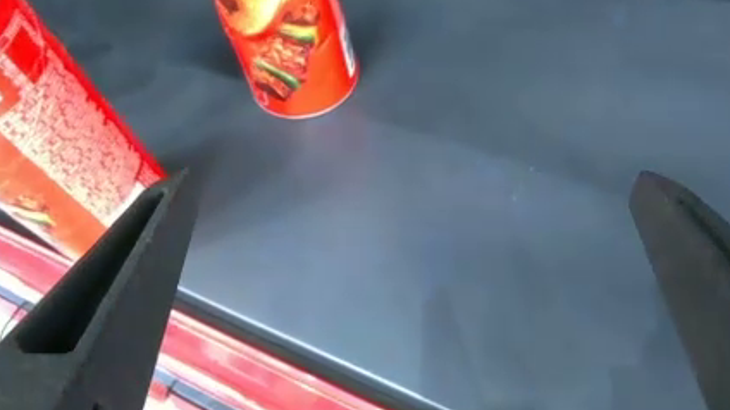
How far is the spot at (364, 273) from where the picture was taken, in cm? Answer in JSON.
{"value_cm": 25.9}
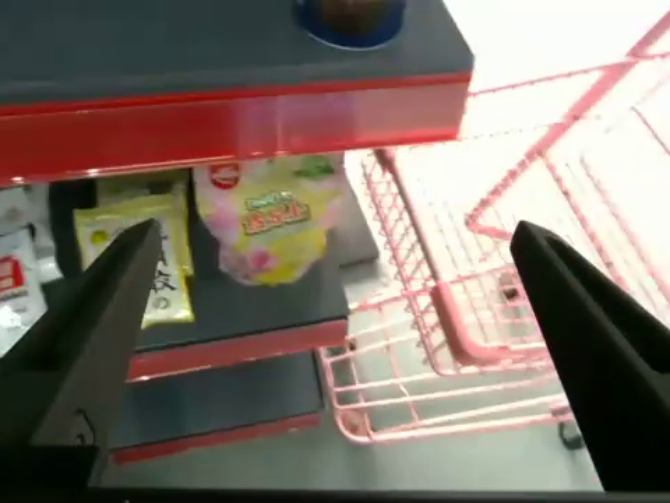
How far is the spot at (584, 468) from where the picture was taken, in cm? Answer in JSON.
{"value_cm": 111.5}
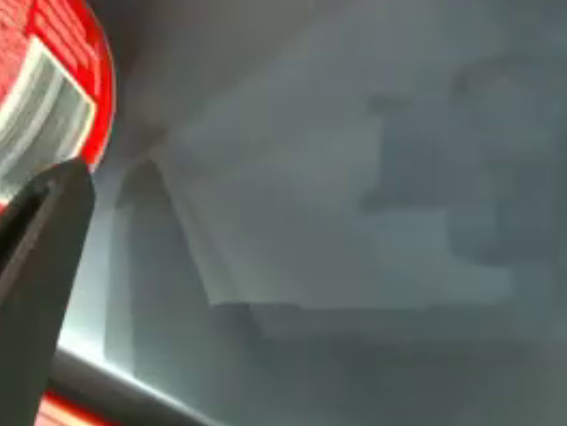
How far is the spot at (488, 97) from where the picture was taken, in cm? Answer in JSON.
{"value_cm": 14.7}
